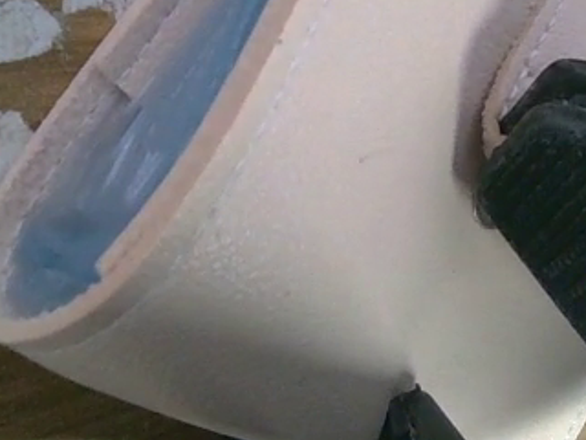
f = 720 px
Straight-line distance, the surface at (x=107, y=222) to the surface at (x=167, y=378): 1.5 centimeters.
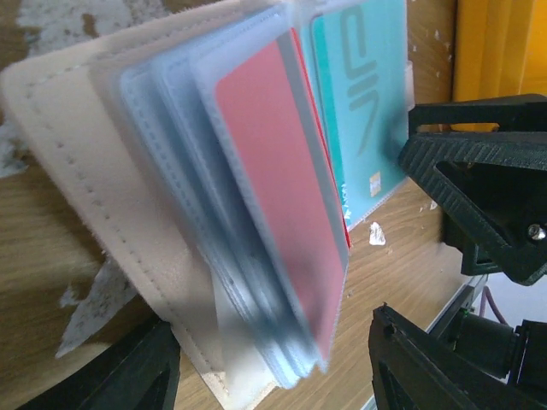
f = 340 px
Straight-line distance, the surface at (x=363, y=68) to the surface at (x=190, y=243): 9.5 centimeters.
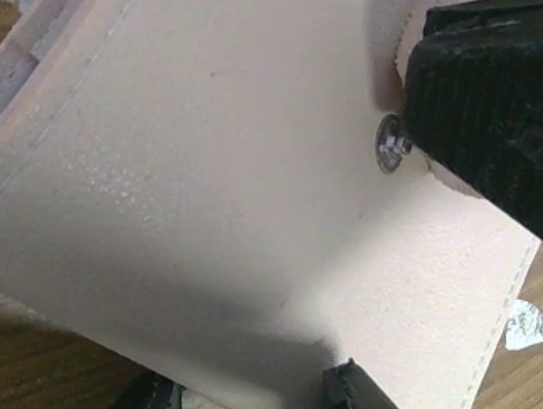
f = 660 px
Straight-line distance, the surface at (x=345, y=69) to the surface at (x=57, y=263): 4.5 centimeters.
